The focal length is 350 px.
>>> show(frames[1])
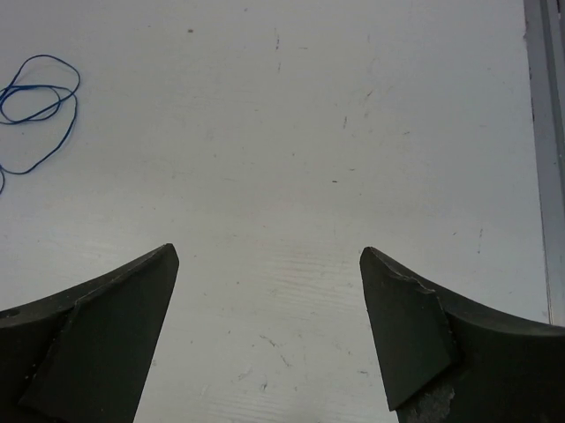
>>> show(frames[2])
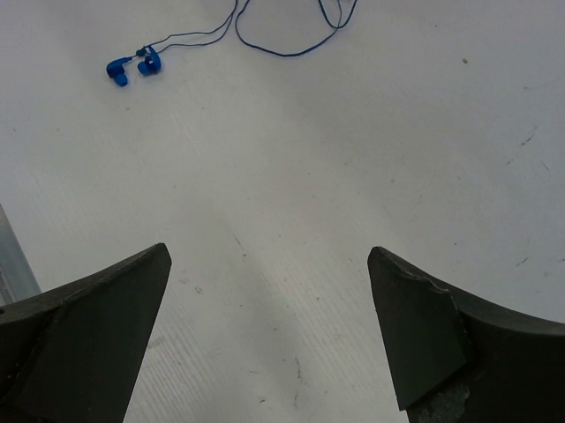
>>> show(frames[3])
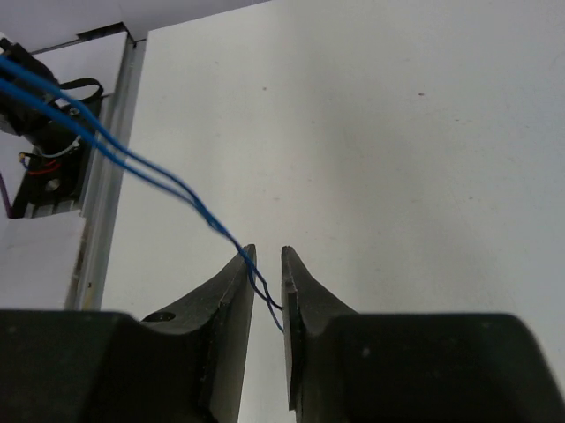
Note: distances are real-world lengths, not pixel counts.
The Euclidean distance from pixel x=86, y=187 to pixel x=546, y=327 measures 54 centimetres.
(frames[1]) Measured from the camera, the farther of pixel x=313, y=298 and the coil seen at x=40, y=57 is the coil seen at x=40, y=57.
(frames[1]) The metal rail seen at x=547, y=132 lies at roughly 34 centimetres from the camera.
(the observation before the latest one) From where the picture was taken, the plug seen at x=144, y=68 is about 34 centimetres away.
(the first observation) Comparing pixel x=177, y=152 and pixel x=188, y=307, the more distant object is pixel x=177, y=152.
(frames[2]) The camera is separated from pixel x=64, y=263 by 29 centimetres.
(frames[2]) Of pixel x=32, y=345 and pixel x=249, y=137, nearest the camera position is pixel x=32, y=345.
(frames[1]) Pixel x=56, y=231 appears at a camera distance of 35 centimetres.
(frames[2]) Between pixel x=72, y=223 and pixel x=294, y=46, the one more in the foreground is pixel x=72, y=223.
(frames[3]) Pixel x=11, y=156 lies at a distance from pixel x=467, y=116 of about 66 centimetres.
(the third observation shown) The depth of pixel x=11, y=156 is 53 centimetres.
